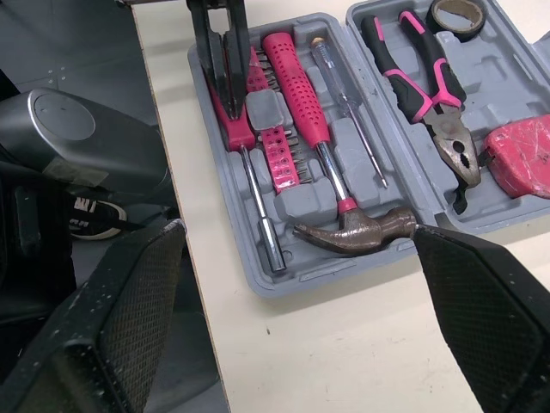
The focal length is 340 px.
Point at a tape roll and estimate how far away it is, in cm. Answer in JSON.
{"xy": [462, 17], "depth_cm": 27.2}
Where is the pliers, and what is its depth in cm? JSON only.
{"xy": [438, 111], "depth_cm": 24.2}
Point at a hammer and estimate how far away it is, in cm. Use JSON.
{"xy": [362, 234], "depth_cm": 20.6}
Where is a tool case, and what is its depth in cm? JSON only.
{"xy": [501, 70], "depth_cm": 25.6}
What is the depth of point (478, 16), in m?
0.269
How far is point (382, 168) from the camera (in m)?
0.224
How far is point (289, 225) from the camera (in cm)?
21.9
